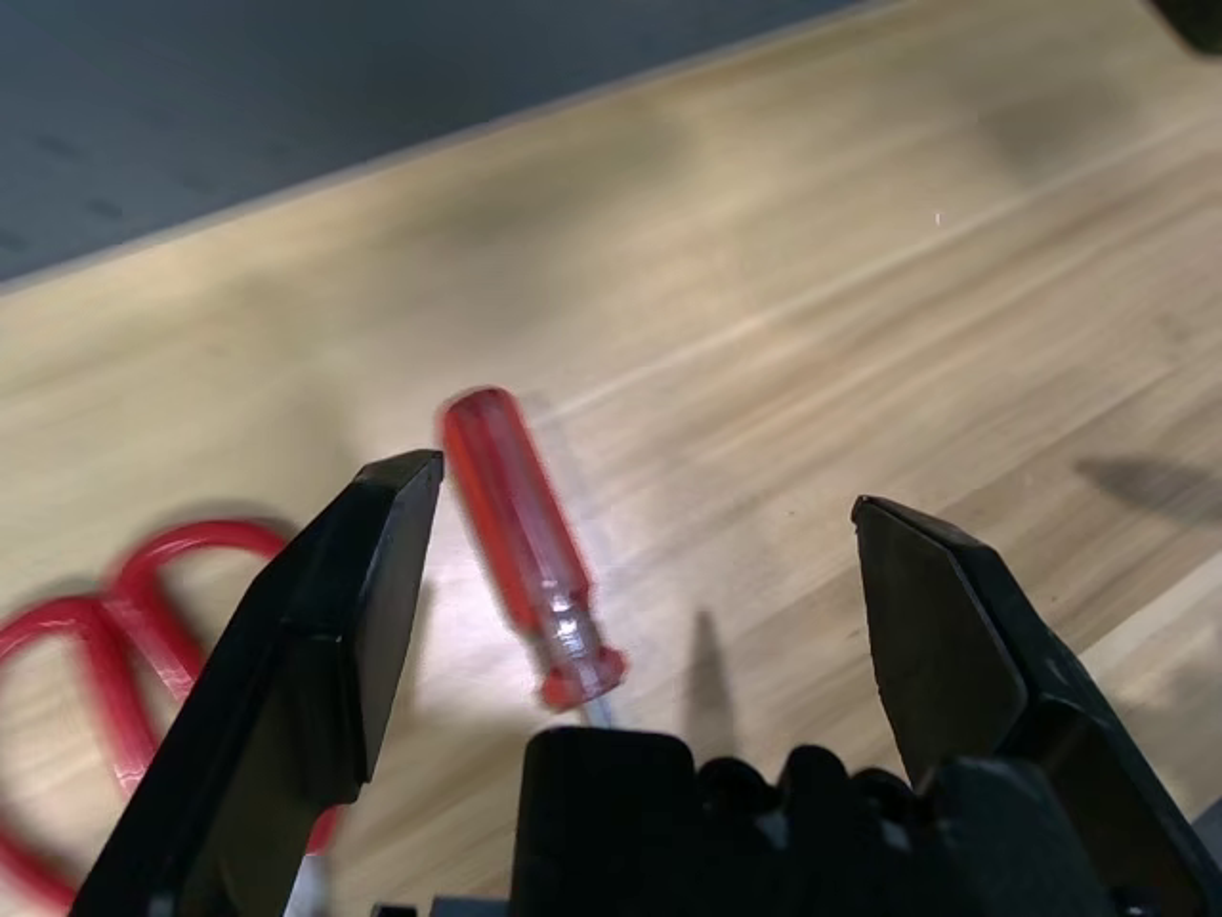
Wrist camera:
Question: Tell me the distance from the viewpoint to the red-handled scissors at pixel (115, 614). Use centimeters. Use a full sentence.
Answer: Measured from the camera, the red-handled scissors at pixel (115, 614) is 18.3 cm away.

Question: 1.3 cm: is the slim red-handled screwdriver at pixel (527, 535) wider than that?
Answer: yes

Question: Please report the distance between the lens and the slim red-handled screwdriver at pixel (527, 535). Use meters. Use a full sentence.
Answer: The distance between the lens and the slim red-handled screwdriver at pixel (527, 535) is 0.190 m.

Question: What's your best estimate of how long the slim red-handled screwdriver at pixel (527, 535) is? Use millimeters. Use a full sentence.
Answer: The true length of the slim red-handled screwdriver at pixel (527, 535), not its pixel size, is 86 mm.

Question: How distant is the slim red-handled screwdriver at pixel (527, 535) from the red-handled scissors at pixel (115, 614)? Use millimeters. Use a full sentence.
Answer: The straight-line distance between the red-handled scissors at pixel (115, 614) and the slim red-handled screwdriver at pixel (527, 535) is 103 mm.

